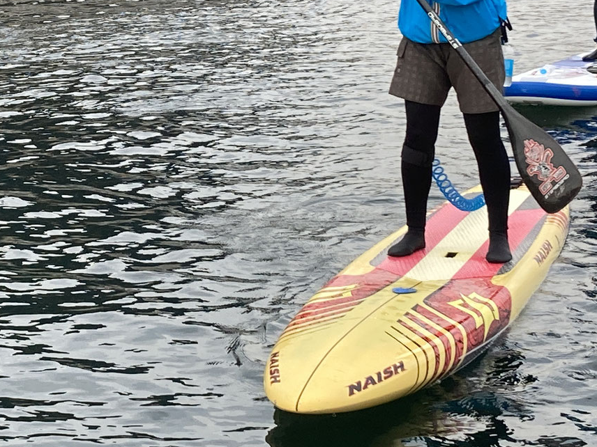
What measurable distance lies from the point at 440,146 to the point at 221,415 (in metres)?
4.90

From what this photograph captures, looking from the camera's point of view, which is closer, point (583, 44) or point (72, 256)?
point (72, 256)

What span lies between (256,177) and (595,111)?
3.30 meters

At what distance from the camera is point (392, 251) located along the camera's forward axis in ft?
21.2

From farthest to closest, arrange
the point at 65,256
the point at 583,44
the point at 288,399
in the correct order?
the point at 583,44 → the point at 65,256 → the point at 288,399

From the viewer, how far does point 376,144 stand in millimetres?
9802

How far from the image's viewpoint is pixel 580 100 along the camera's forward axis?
10.9 m

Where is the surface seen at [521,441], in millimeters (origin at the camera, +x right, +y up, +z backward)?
(806, -791, -5198)

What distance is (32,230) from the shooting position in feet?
25.8

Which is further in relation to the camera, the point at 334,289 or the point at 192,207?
the point at 192,207

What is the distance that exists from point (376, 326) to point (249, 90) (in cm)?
681

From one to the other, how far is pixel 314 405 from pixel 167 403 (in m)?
0.72

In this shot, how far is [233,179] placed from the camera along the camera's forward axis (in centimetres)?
892

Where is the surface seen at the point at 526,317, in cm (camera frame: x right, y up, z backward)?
(103, -42, -643)

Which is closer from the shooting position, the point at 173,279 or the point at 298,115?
the point at 173,279

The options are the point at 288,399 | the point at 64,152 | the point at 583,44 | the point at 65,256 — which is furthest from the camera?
the point at 583,44

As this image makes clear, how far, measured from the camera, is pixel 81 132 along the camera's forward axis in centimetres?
1044

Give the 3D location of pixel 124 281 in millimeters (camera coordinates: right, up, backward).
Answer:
(-891, -301, -6973)

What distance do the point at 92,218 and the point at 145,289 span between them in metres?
1.42

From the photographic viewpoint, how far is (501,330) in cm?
595

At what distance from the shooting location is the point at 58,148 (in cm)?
991

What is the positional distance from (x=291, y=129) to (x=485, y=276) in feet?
14.5

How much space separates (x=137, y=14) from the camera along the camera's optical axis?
17.2 m
